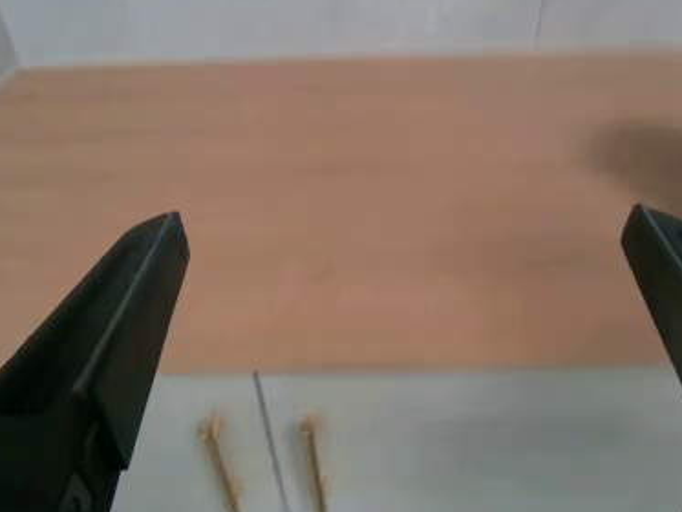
viewer distance to the spot at pixel (421, 474): 532 millimetres
distance from the spot at pixel (681, 428) to the spot at pixel (439, 317): 236 millimetres
lens-to-spot at pixel (681, 428) distance: 482 millimetres
the spot at pixel (198, 149)-the spot at pixel (119, 220) closer to camera: The spot at pixel (119, 220)
